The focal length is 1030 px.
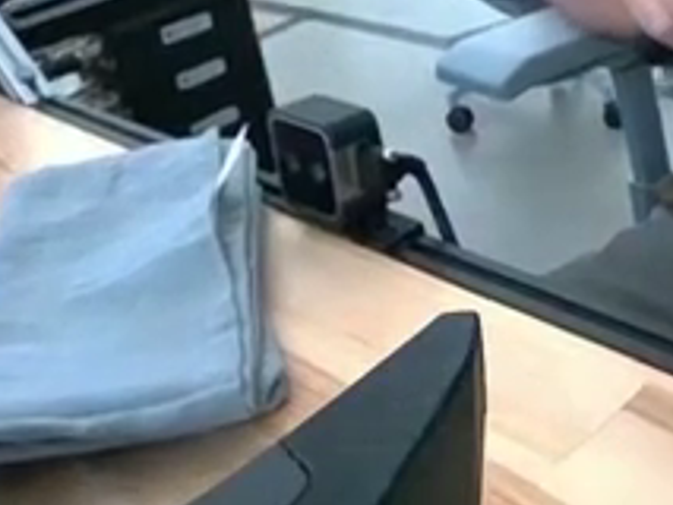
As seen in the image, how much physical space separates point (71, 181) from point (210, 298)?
132 millimetres

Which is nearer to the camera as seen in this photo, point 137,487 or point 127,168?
point 137,487

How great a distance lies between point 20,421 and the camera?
0.332m

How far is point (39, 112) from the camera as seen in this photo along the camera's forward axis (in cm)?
67.7

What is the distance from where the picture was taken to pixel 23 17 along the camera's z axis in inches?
31.39

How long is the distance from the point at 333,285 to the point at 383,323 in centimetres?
4.0

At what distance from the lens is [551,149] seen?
2204mm

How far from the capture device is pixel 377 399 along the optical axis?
8.6cm

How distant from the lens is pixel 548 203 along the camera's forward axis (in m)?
2.002

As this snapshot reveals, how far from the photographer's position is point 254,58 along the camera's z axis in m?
0.884

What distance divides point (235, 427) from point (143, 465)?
0.030m

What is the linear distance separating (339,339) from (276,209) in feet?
0.367

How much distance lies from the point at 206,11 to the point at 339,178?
1.532ft

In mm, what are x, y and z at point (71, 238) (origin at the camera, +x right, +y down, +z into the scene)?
(-108, -7, 460)

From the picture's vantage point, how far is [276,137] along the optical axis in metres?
0.449

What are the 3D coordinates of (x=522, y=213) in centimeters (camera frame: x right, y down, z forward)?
(37.0, -7.7, 199.8)

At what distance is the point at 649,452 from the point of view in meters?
0.291

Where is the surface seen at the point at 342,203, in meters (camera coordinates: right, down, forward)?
(0.004, -0.021, 0.434)

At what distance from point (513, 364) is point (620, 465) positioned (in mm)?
60
